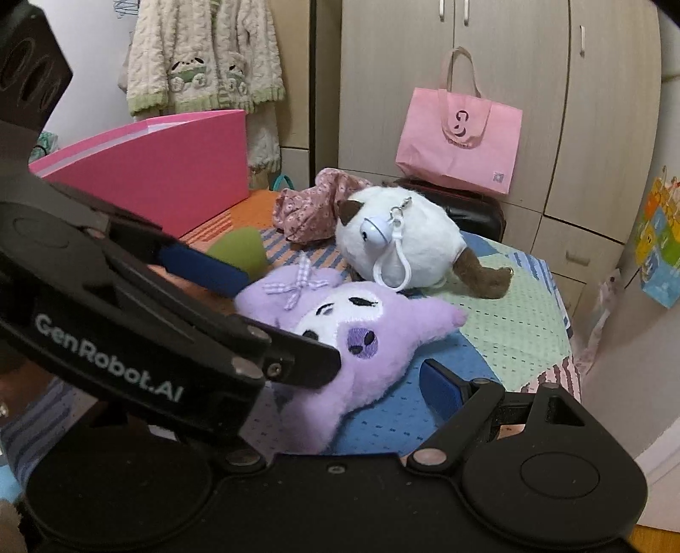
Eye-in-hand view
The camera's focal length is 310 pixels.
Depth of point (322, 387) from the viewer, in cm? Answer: 12.4cm
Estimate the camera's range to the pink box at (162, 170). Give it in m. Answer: 0.234m
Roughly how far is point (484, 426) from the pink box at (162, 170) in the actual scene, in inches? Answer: 11.4in
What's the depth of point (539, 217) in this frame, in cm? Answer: 82.1cm
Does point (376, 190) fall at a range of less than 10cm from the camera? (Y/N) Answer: N
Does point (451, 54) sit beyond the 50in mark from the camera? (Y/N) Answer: N
